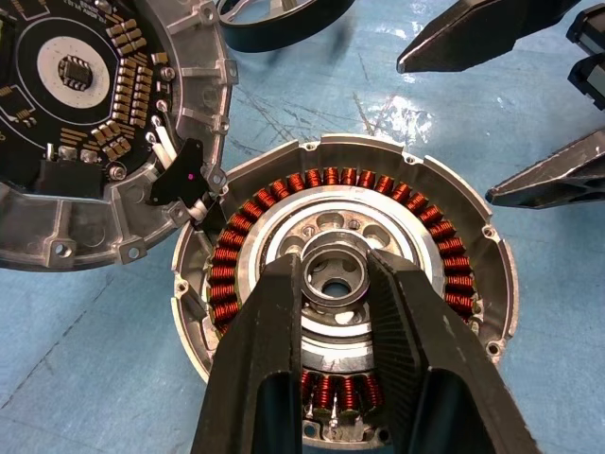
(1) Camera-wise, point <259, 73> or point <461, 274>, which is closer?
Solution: point <461, 274>
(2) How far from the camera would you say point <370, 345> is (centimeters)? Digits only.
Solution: 9.6
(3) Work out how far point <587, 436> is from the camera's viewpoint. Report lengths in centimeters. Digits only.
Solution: 11.0
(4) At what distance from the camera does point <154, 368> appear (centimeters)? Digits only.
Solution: 12.9
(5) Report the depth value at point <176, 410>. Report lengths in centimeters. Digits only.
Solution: 12.1
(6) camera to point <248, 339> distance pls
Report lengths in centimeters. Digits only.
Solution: 6.8
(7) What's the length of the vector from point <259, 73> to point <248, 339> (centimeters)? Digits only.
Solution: 17.8
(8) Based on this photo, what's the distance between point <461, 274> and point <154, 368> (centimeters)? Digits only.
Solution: 10.6
